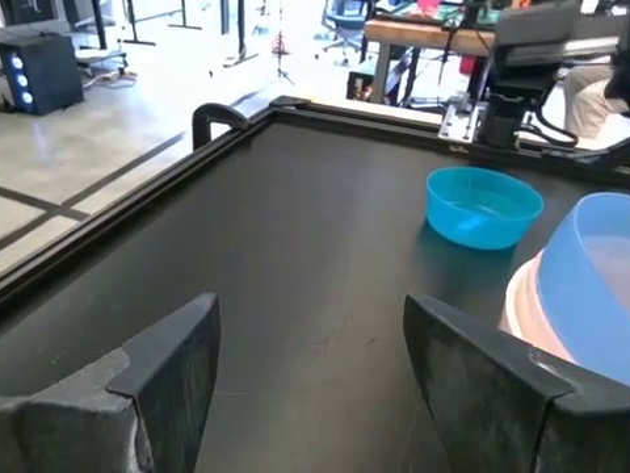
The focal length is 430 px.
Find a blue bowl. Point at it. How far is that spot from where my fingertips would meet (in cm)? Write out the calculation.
Where the fingertips would meet: at (312, 314), depth ≈ 11.0 cm
Blue bowl: at (483, 195), depth ≈ 48.6 cm
Forward = object depth − fingertip depth = 48.6 − 11.0 = 37.6 cm
Right of the fingertips ≈ 23.2 cm
Down from the fingertips ≈ -7.0 cm
Straight-line distance = √(forward² + right² + down²) = √(37.6² + 23.2² + (-7.0)²) = 44.7 cm
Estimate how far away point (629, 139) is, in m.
0.561
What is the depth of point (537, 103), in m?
0.579
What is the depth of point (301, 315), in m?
0.350
